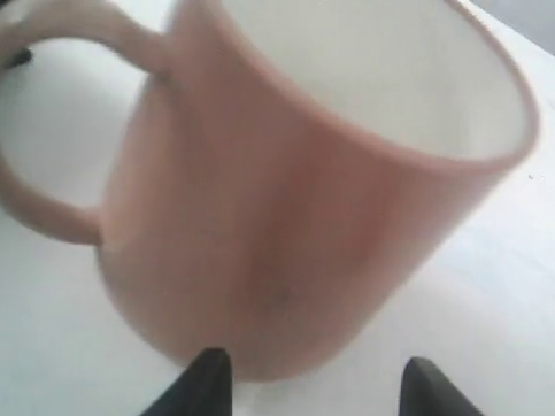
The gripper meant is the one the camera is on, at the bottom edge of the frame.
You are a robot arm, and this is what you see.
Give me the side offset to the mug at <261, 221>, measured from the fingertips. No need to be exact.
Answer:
0.01m left.
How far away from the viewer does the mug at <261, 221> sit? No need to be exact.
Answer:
0.11m.
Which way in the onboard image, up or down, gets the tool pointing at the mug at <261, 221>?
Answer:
Up.
